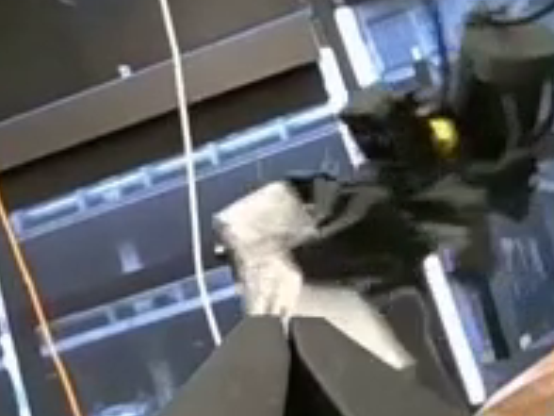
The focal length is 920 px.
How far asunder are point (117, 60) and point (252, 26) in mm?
522

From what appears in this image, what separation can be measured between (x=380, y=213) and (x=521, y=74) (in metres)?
0.12

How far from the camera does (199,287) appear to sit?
328.2 centimetres

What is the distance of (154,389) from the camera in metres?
3.24

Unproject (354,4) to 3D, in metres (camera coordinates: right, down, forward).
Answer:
(0.270, -0.739, 3.372)

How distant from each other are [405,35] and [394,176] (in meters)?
2.85

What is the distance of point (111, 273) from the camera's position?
10.863 feet

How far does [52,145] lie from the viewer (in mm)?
3359

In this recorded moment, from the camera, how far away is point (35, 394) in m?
3.25

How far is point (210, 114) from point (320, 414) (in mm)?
3326

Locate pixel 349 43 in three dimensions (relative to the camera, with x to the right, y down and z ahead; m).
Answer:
(0.247, -0.591, 3.345)

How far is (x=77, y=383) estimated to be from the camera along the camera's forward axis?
10.681 ft

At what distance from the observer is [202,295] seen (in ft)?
10.75

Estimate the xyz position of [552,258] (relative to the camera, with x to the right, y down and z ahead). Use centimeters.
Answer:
(93.2, 17.5, 326.5)

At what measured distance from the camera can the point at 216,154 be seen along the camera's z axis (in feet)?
11.02

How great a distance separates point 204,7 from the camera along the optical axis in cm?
339.5
